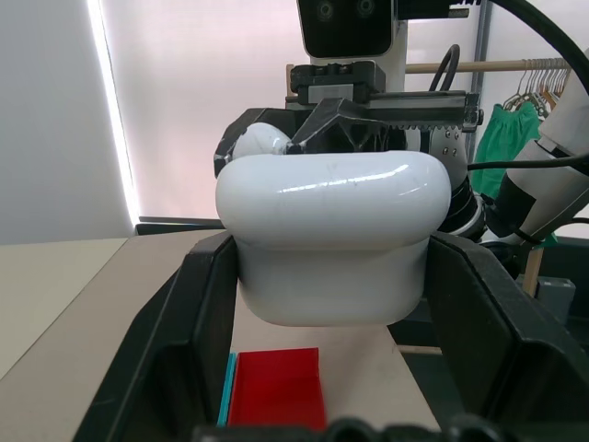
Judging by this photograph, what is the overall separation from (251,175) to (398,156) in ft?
0.111

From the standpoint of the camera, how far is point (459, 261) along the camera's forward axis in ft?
0.254

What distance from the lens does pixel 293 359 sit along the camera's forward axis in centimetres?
31.7

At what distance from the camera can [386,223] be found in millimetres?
78

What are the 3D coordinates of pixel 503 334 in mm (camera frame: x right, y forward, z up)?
(35, 61, -19)

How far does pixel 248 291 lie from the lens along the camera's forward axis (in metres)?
0.098

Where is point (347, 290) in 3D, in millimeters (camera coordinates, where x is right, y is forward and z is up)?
(13, 93, -17)

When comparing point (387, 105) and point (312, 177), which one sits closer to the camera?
point (312, 177)

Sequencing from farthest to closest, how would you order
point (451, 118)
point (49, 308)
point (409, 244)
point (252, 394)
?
point (49, 308)
point (252, 394)
point (451, 118)
point (409, 244)

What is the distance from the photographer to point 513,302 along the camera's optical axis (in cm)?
6.4

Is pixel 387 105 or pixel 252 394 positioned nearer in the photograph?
pixel 387 105

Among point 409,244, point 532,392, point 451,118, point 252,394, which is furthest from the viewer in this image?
point 252,394

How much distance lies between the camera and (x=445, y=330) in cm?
8.2

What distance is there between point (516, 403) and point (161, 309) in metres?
0.065

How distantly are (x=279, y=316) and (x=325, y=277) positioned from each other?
0.056 ft

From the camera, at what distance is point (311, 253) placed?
0.296ft

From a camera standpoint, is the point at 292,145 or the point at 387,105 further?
the point at 387,105

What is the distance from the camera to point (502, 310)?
6.2cm

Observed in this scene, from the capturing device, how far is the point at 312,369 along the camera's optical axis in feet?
1.050

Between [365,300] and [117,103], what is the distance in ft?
4.039

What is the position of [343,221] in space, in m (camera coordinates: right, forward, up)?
(0.010, 0.076, 0.000)

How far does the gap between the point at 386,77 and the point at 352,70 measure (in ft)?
0.067
